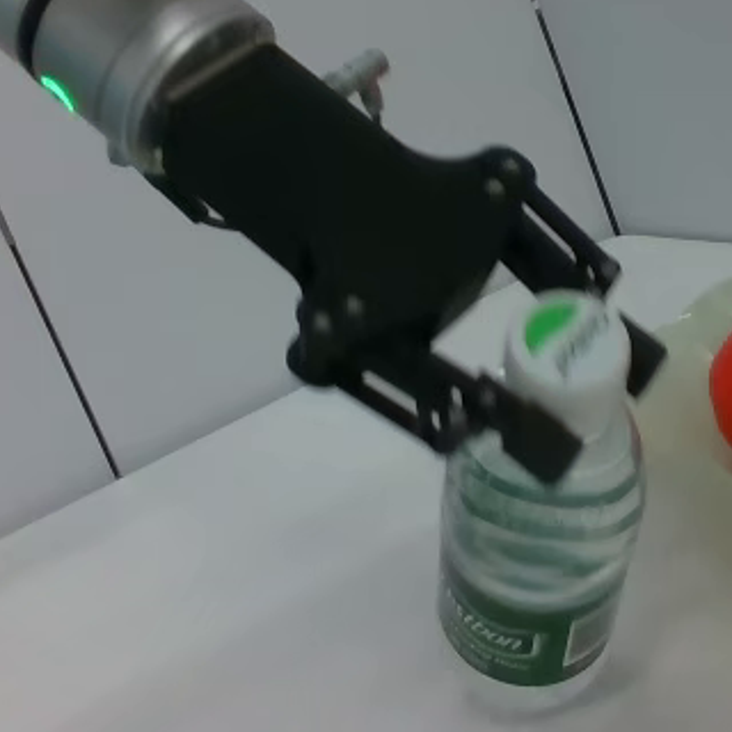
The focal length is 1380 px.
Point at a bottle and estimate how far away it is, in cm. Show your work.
Location: (536, 557)
Endpoints: (446, 484), (639, 522)
Size in pixels = √((639 − 446)² + (522 − 484)²) = 197 px
True size ≈ 5.8 cm
Distance from the camera = focal length × true size ÷ size in pixels = 1380 × 5.8 ÷ 197 = 40.6 cm
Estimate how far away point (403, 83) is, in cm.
94.7
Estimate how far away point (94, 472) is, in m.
0.879
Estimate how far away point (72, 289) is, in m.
0.862
